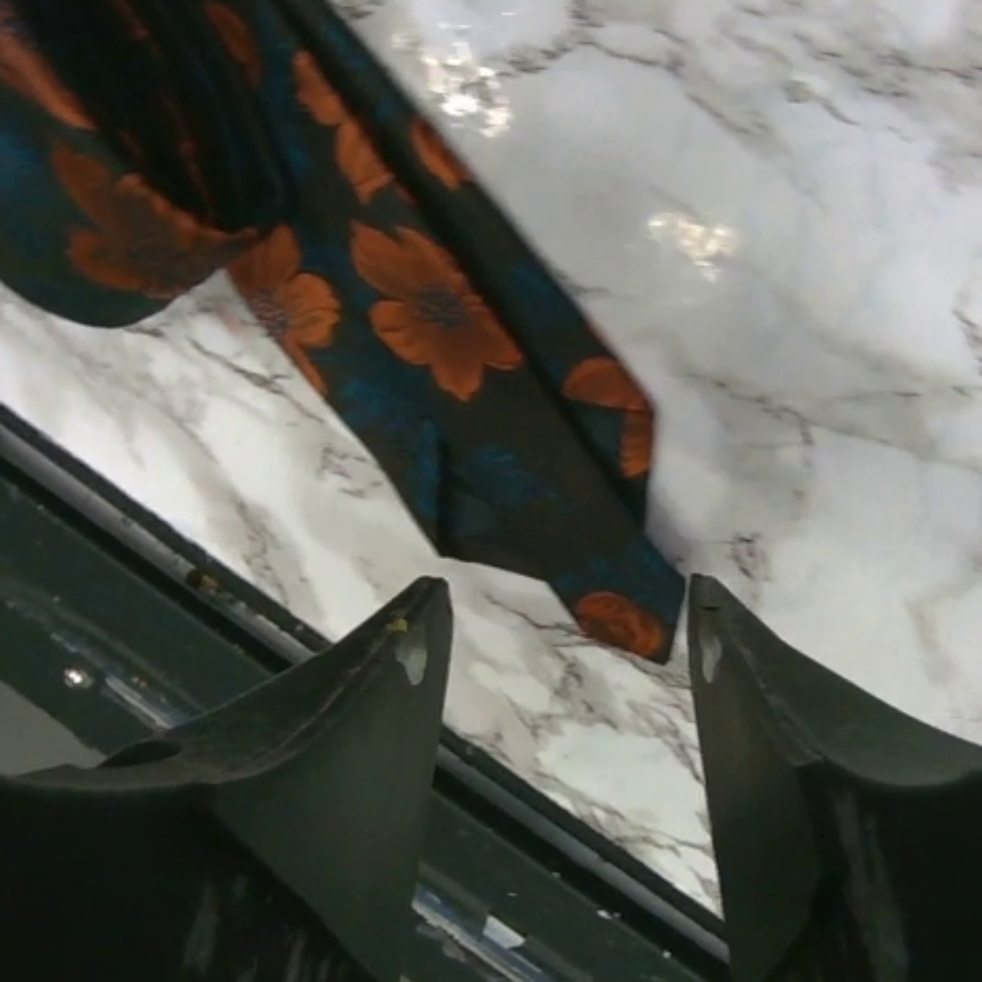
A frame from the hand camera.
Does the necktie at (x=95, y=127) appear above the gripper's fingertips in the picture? Yes
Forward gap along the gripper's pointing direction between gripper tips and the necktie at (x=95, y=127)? 70 millimeters
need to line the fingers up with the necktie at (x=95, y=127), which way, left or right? Left
